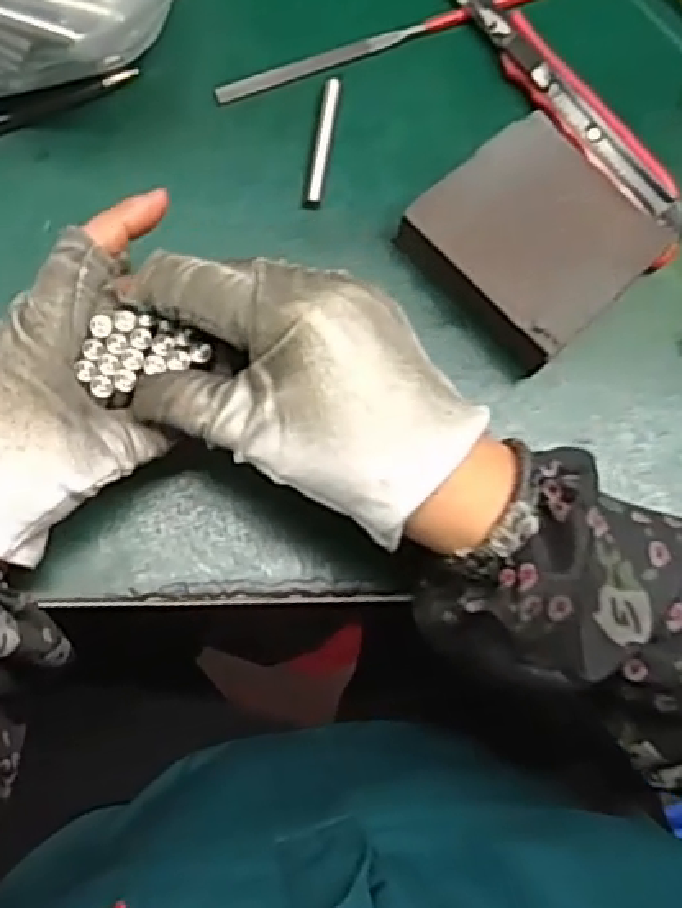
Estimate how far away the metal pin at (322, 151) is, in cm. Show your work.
Opposite edges: (334, 77), (310, 209)
Actual size ≈ 5.6 cm
Size in pixels = √((334 − 310)² + (209 − 77)²) = 134 px
Focal length ≈ 920 px
Distance from the camera = focal length × actual size ÷ size in pixels = 920 × 5.6 ÷ 134 = 38.4 cm
